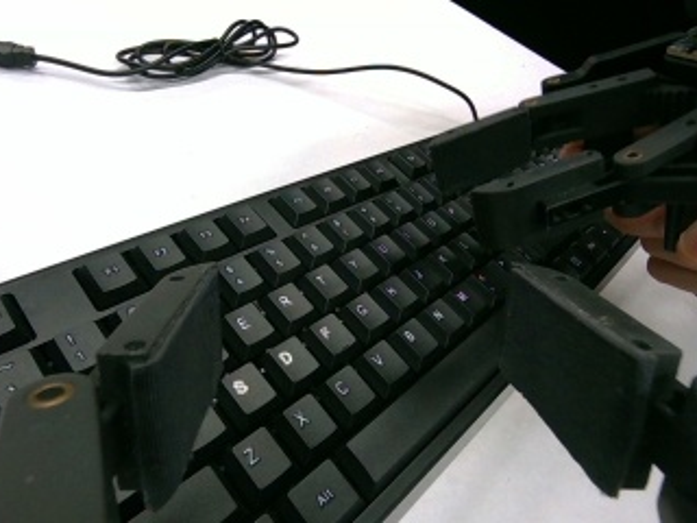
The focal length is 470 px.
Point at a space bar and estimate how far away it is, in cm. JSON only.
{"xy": [373, 456], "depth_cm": 14.6}
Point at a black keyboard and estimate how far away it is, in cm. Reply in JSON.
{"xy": [364, 282], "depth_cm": 19.3}
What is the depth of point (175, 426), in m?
0.078
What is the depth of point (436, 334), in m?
0.188
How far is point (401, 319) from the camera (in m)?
0.189
